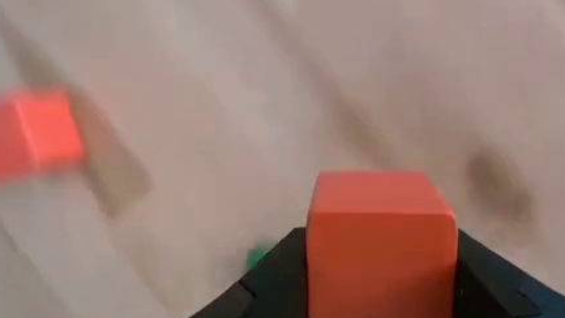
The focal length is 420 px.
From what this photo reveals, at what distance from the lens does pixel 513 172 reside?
16.1cm

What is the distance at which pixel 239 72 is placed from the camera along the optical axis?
186 mm

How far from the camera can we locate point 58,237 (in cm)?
21.9

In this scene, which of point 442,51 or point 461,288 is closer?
point 461,288

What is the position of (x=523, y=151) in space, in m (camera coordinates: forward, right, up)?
(0.159, 0.096, 0.003)

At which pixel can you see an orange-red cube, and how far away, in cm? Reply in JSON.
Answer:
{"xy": [379, 250], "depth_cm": 8.3}

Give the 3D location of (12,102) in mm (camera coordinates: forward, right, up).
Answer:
(182, -108, 23)

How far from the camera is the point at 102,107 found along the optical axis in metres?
0.205

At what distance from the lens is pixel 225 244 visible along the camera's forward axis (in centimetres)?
19.6

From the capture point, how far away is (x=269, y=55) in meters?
0.182

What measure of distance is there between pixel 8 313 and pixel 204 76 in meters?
0.164

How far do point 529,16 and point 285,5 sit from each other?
0.096 metres

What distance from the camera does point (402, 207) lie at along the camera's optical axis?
3.35 inches

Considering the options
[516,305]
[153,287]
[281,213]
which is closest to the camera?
[516,305]

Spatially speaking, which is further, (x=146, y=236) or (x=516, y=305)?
(x=146, y=236)

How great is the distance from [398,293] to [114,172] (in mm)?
161

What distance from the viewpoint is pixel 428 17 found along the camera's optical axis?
0.164 metres

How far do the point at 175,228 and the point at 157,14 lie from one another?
0.315 ft
